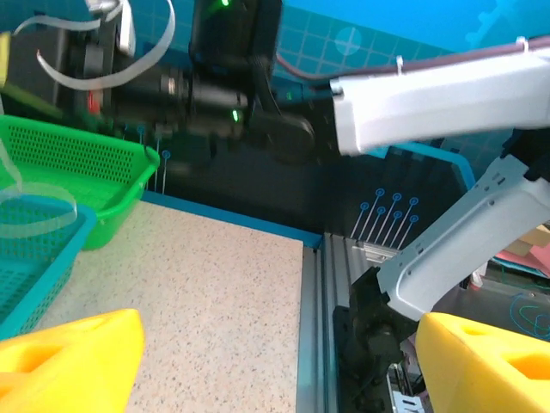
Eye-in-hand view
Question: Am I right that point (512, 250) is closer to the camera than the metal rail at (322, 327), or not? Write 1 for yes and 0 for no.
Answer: 0

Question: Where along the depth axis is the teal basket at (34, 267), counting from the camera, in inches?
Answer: 18.7in

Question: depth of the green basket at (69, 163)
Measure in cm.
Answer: 68.0cm

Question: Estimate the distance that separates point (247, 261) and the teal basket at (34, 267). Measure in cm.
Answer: 32.2cm

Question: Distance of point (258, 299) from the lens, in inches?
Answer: 21.1in

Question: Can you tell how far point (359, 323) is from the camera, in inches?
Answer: 15.5in

